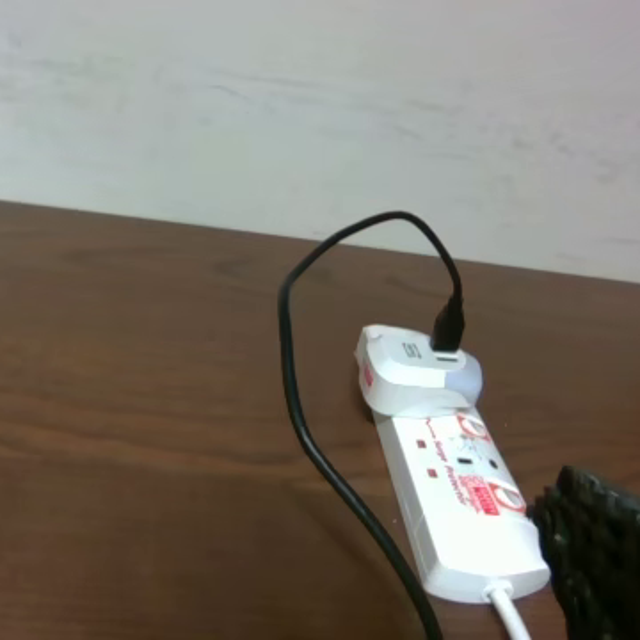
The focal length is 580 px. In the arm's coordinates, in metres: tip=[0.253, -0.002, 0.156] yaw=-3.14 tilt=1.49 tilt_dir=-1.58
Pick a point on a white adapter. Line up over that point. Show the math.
White adapter: at (413, 367)
Spot straight below the gripper: below the picture
Error right in the picture ≈ 0.109 m
Error up in the picture ≈ 0.216 m
Picture right, in the arm's axes = (cos(yaw), sin(yaw)) = (cos(-3.14), sin(-3.14)) = (-1.000, -0.002)
Picture up, in the arm's axes = (-sin(yaw), cos(yaw)) = (0.002, -1.000)
Move = error right * picture right + error up * picture up = 0.109 * (-1.000, -0.002) + 0.216 * (0.002, -1.000) = (-0.109, -0.216) m
New position = tip + move = (0.253, -0.002) + (-0.109, -0.216) = (0.144, -0.218) m
Distance to move = sqrt((-0.109)^2 + (-0.216)^2) = 0.242 m
Already lined up (within 0.02 m)? 0.242 >= 0.02, so no
